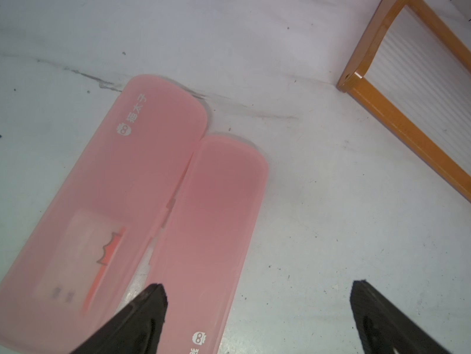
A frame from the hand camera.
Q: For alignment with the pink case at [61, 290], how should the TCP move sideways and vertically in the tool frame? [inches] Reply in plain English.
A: I'd say 6 inches left and 2 inches down.
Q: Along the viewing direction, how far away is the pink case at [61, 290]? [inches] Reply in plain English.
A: That's 6 inches.
